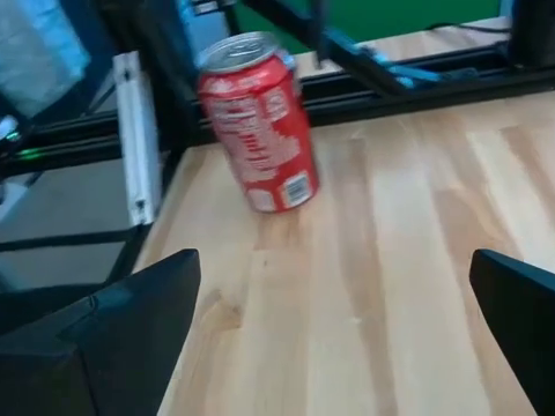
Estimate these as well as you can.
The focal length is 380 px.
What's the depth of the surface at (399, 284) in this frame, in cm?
22.8 centimeters
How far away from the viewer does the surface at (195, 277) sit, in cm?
10.7 centimeters
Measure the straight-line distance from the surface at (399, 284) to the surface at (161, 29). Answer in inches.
11.2 inches
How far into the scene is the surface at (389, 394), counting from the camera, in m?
0.186 meters
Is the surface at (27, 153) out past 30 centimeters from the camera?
Yes
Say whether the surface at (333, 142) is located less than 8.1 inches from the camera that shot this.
No
